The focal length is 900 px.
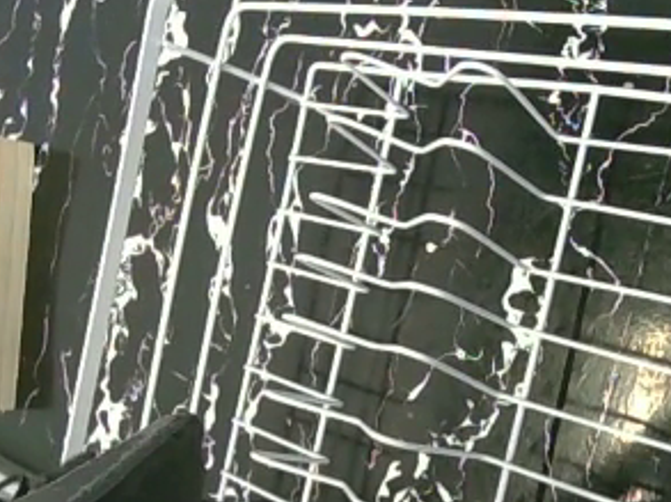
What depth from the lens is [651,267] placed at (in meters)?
0.384

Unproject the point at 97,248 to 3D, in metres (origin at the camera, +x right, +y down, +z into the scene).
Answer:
(-0.161, 0.000, 0.640)

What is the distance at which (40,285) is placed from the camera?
67.9 cm

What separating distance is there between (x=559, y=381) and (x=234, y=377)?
213 millimetres

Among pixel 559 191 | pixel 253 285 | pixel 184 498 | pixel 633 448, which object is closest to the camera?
pixel 184 498

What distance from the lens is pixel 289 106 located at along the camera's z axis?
0.538 metres

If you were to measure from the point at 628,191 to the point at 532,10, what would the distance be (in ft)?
0.349

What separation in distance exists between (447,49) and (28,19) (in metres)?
0.393

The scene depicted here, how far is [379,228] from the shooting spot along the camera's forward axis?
0.484 m

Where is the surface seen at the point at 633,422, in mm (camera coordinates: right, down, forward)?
(131, 76, 379)

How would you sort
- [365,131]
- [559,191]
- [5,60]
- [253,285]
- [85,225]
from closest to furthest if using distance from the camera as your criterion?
[559,191], [365,131], [253,285], [85,225], [5,60]

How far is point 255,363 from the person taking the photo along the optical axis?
0.530 metres

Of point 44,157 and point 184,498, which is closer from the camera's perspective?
point 184,498

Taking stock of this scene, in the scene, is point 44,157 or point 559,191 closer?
point 559,191

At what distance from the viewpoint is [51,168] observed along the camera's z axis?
0.686 metres

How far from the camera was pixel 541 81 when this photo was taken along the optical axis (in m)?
0.431

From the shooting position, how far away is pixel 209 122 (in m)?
0.580

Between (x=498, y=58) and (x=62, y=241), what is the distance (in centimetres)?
36.1

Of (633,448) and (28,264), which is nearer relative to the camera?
(633,448)

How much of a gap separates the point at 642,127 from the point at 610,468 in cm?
15.4

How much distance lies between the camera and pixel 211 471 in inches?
21.41

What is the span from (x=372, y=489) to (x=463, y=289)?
117mm

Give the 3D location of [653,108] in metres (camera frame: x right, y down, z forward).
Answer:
(0.142, -0.063, 0.392)
